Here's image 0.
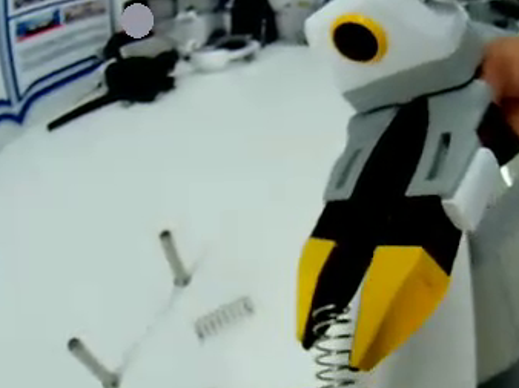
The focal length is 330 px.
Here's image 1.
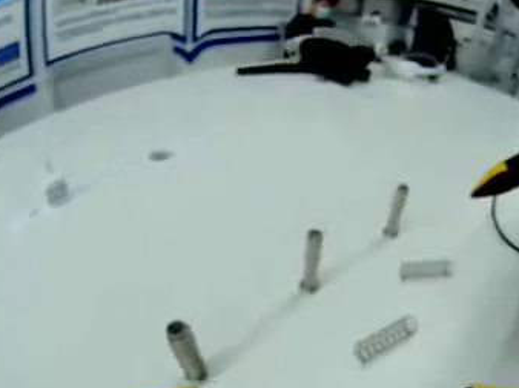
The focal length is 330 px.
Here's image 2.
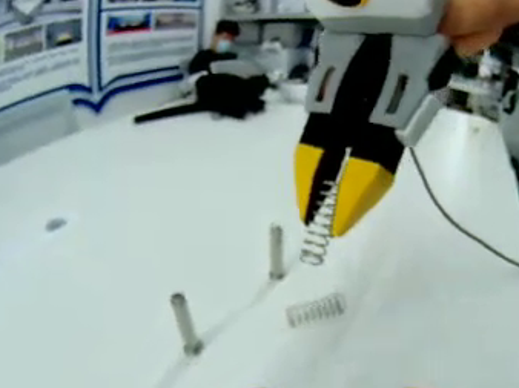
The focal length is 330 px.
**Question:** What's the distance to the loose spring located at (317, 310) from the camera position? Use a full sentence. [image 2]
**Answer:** The loose spring located at (317, 310) is at a depth of 26.7cm.

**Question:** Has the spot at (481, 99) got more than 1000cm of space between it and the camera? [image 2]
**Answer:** No.

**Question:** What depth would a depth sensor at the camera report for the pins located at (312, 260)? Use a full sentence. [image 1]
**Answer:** The image puts the pins located at (312, 260) at a depth of 24.0cm.

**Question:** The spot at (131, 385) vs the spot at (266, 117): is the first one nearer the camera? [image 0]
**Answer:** Yes.

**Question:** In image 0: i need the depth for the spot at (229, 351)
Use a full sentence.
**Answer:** The z-distance from the camera to the spot at (229, 351) is 22.7cm.

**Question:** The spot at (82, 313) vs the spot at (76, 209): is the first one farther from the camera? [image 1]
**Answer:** No.

